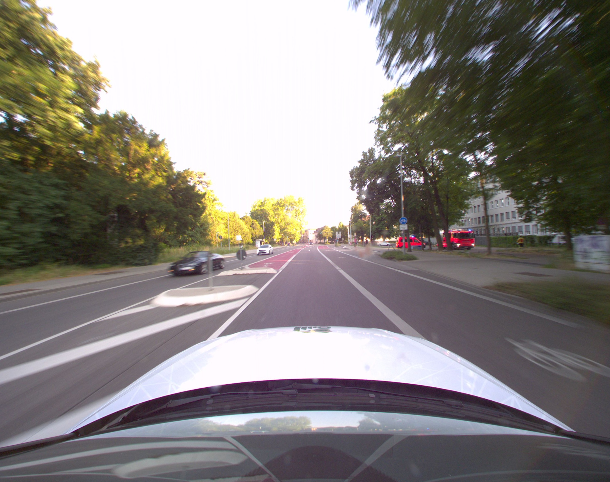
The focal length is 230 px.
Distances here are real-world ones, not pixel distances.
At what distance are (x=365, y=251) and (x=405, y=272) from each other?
2097cm

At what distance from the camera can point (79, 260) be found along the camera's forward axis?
20471mm

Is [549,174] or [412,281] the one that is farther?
[412,281]

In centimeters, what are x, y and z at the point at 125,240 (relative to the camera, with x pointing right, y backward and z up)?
(-1318, -1635, -5)

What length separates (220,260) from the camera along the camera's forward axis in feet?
48.3

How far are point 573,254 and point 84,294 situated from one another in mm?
19961

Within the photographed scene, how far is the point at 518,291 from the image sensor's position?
6.06 metres

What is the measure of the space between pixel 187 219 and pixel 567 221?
114ft

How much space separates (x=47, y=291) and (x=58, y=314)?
5330 mm

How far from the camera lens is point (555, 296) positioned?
16.0 ft

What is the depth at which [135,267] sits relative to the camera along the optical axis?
1734 cm

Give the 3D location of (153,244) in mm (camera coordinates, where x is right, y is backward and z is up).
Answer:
(-13223, -19320, -376)

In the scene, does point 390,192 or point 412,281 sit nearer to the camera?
point 412,281

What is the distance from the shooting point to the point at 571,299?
466 centimetres

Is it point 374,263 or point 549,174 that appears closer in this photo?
point 549,174

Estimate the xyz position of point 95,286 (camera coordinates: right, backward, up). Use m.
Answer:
(-9.56, -10.21, -2.08)

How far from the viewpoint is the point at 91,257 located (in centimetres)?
1914

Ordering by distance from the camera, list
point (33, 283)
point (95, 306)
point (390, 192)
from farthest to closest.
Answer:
point (390, 192) > point (33, 283) > point (95, 306)

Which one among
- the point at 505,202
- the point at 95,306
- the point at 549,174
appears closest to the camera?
the point at 549,174

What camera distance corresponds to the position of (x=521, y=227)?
46152mm

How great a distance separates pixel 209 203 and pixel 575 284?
65.2 m

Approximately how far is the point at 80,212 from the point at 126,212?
407cm

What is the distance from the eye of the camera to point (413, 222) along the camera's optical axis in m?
26.9
